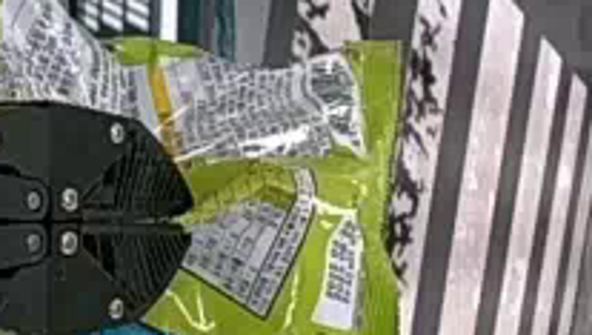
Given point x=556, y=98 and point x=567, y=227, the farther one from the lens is point x=567, y=227.
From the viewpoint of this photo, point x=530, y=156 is 3.95 metres away.
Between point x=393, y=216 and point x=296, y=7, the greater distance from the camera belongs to point x=393, y=216.
